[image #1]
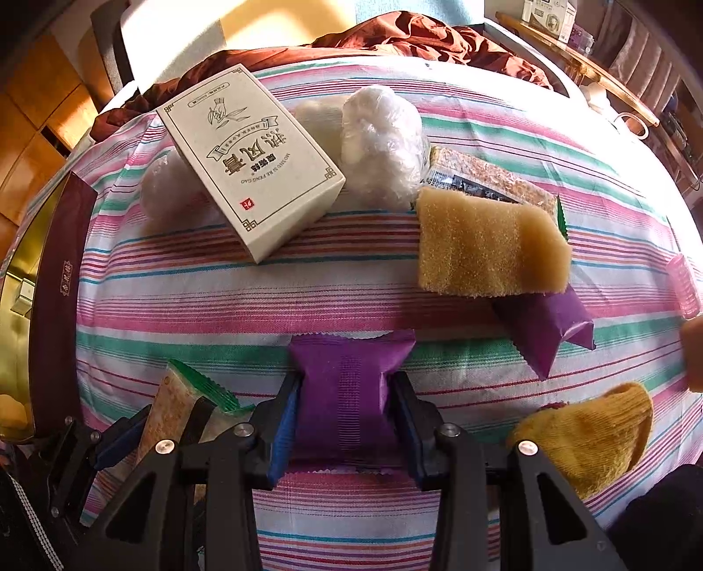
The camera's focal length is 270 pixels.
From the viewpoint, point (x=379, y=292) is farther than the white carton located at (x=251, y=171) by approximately 0.040 m.
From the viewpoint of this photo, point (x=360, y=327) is 0.134 m away.
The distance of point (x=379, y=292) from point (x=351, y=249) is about 0.029 m.
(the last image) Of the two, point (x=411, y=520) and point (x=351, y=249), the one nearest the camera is point (x=411, y=520).
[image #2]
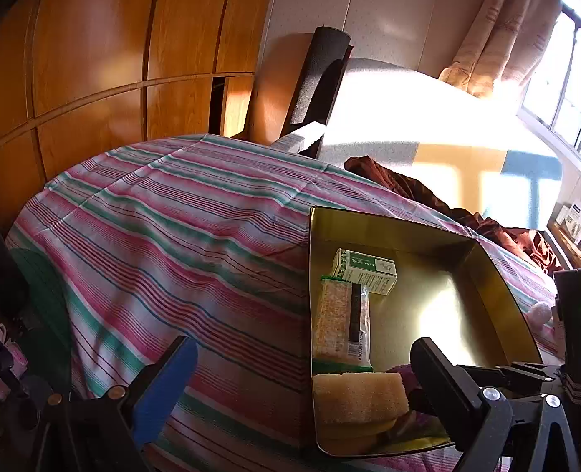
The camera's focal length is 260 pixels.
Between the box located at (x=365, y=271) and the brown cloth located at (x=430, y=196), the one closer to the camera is the box.
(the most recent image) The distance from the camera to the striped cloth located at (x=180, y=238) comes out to 0.319 m.
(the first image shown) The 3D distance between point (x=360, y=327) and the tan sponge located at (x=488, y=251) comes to 0.071 m.
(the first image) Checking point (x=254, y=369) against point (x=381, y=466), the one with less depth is point (x=381, y=466).
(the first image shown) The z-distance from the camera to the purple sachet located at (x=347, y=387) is 0.100 m.
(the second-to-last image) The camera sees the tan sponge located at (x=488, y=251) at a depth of 0.088 m.
